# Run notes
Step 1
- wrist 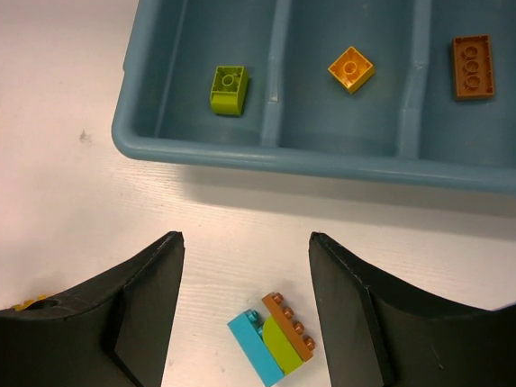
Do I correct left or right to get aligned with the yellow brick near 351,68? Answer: Going by the photo, right.
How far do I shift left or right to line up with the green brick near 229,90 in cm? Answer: About 1.8cm to the left, I think.
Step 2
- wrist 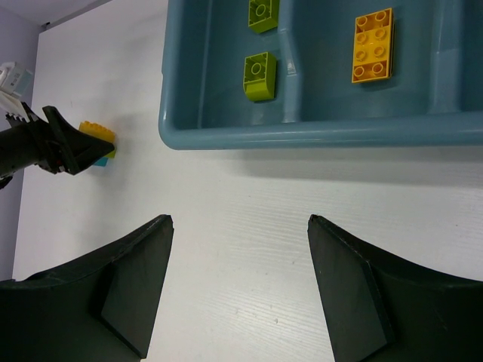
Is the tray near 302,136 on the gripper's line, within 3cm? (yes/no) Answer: No
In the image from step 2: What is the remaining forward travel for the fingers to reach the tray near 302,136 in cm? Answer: That'd be 9.2cm.
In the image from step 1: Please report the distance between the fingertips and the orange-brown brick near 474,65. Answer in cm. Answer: The fingertips are 32.9cm from the orange-brown brick near 474,65.
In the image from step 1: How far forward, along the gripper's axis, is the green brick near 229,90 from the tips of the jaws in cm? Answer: 24.6cm forward.
